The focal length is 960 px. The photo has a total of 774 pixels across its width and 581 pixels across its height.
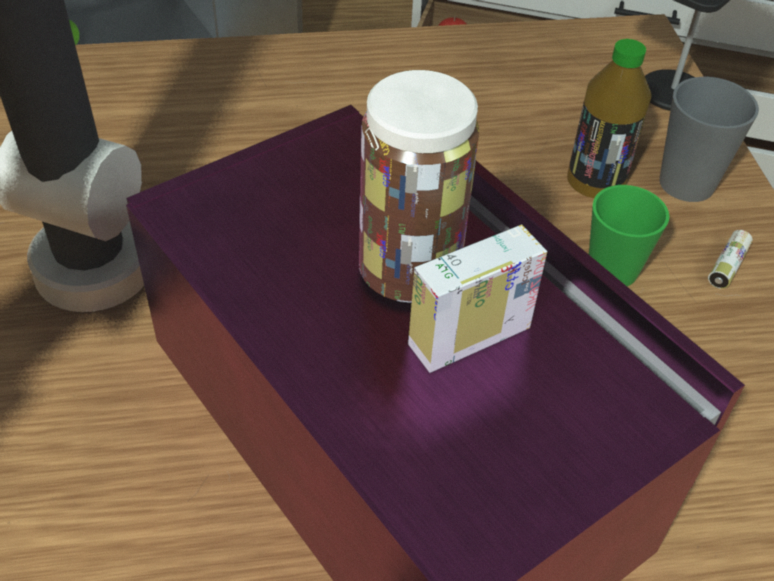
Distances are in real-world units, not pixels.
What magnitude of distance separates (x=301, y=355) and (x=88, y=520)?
0.787ft

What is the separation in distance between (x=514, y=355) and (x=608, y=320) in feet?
0.384

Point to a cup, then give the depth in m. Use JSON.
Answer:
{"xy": [701, 142], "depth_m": 0.949}

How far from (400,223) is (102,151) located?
312mm

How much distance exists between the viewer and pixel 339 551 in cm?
66.7

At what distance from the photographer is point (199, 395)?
81.5cm

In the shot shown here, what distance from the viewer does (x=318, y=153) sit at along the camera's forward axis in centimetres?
79.0

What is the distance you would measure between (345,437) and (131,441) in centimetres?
26.6

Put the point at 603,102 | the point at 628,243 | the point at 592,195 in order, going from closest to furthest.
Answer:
the point at 628,243 < the point at 603,102 < the point at 592,195

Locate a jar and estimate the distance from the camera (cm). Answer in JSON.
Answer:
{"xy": [414, 176], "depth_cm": 59.0}

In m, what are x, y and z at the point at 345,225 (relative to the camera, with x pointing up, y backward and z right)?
(0.050, -0.734, -0.032)

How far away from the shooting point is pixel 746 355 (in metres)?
0.879

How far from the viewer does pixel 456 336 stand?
627 millimetres

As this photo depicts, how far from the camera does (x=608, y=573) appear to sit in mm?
681

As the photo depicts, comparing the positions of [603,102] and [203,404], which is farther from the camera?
[603,102]

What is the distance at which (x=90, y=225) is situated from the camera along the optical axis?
0.801m

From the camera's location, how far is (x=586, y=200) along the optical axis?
1013 mm

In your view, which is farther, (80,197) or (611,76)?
(611,76)

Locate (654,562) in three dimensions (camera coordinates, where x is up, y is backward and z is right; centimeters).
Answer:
(-20.9, -73.7, 20.6)
